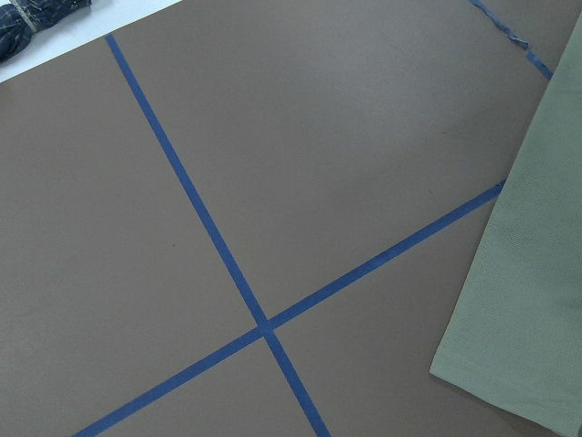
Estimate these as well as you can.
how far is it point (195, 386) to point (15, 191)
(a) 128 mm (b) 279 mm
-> b
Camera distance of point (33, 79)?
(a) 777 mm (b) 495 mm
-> b
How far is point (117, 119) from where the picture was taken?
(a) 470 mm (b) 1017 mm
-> a
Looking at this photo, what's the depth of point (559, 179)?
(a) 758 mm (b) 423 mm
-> b
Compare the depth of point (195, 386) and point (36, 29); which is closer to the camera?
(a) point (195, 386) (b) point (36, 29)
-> a
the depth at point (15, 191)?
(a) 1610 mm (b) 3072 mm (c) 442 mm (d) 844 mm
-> c
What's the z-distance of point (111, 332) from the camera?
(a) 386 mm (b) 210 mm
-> a
